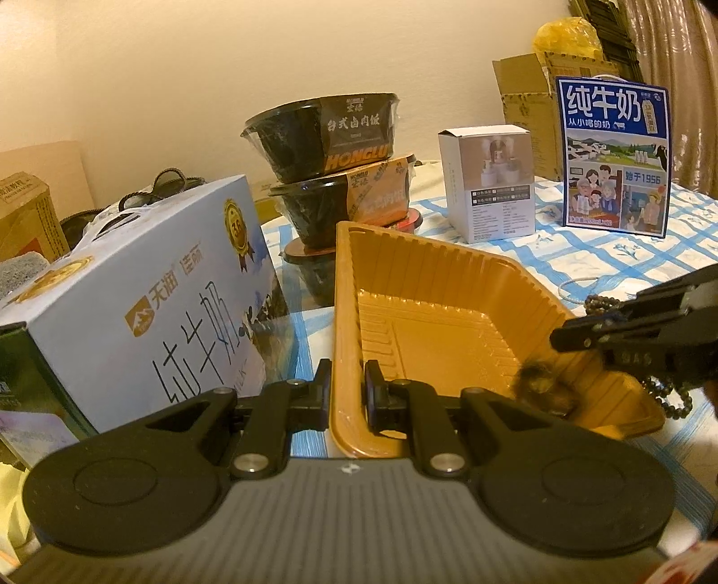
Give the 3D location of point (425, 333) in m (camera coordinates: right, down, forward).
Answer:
(0.071, 0.044, 0.303)

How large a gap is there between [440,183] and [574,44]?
99.1 cm

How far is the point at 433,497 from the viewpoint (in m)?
0.05

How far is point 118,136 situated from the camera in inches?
39.22

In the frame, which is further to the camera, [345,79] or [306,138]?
[345,79]

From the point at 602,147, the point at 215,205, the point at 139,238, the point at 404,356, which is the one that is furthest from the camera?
the point at 602,147

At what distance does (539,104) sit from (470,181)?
2.051ft

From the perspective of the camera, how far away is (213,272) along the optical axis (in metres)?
0.21

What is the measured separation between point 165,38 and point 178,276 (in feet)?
4.35

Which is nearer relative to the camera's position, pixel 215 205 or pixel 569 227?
pixel 215 205

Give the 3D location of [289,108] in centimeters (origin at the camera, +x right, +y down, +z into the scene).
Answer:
(-6.4, -19.2, 32.3)

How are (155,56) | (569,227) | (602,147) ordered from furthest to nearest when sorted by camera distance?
(155,56), (569,227), (602,147)

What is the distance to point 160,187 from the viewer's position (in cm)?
104.0

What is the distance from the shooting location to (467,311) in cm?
35.9

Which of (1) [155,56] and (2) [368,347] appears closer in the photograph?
(2) [368,347]

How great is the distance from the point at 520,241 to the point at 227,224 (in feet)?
1.57

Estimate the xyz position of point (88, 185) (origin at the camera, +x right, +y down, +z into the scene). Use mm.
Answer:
(-1081, -412, 1031)

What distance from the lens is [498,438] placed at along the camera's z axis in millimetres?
63

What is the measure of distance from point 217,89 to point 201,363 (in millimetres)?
1222

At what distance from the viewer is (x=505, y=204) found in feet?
1.70

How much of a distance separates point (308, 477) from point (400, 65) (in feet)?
4.60

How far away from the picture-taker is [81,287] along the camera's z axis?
3.55 inches

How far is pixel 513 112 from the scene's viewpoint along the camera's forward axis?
0.94 meters
